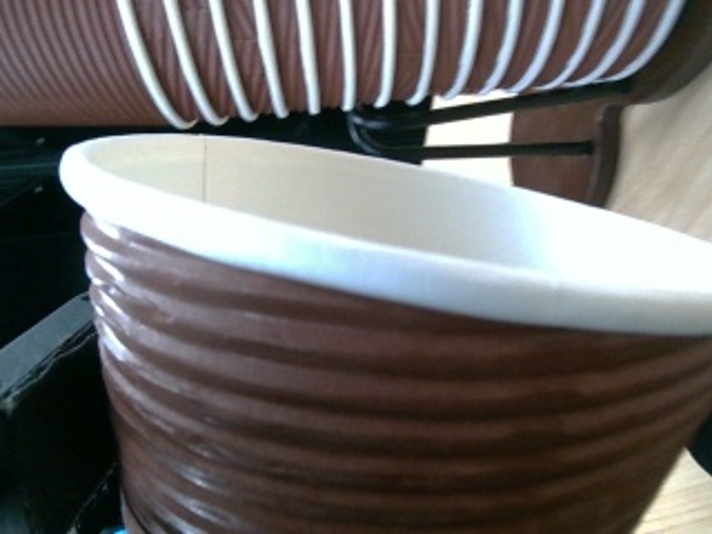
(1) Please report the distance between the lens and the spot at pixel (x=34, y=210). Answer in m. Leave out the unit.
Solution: 1.337
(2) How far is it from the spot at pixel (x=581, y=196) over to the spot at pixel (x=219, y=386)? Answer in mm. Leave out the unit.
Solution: 248
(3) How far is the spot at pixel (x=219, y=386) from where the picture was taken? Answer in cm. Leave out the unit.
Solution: 4.8
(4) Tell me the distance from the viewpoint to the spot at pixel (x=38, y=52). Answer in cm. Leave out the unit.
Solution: 16.0
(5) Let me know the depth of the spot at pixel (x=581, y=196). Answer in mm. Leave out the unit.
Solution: 252
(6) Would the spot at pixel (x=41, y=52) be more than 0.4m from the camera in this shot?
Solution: No.
